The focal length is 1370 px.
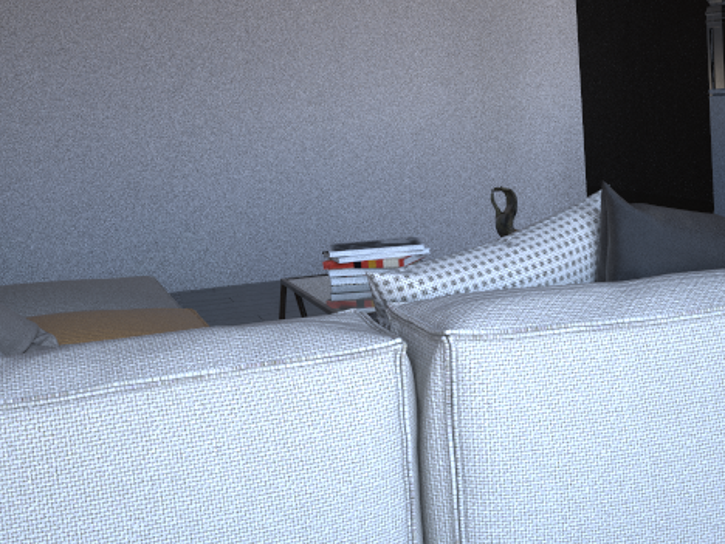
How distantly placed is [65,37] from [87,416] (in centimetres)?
524

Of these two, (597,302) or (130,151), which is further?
(130,151)

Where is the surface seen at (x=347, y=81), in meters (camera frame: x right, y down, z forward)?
(-0.07, -0.96, 6.93)

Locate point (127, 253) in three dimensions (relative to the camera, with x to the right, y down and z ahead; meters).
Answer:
(-1.14, -0.09, 6.76)

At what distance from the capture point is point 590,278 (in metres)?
2.16

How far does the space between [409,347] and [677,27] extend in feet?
26.0

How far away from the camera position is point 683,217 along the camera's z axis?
2110 mm

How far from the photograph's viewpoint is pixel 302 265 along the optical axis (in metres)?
6.98

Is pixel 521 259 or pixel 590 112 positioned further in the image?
pixel 590 112

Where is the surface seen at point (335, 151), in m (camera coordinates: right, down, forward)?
(-0.14, -0.61, 6.95)

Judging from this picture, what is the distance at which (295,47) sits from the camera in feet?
22.4

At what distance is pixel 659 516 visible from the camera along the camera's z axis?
176cm

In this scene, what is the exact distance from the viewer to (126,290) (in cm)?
429

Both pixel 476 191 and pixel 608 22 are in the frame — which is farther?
pixel 608 22

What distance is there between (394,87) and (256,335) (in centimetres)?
536

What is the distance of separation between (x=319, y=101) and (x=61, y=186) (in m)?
1.33

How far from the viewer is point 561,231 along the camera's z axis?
2.13 metres

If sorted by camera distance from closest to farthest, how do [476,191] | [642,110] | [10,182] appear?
[10,182]
[476,191]
[642,110]

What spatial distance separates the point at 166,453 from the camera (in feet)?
5.31

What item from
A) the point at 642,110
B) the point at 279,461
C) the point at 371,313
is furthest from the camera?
the point at 642,110

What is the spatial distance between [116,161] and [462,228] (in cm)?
180

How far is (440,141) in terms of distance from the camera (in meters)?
7.08

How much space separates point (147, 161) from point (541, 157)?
205cm
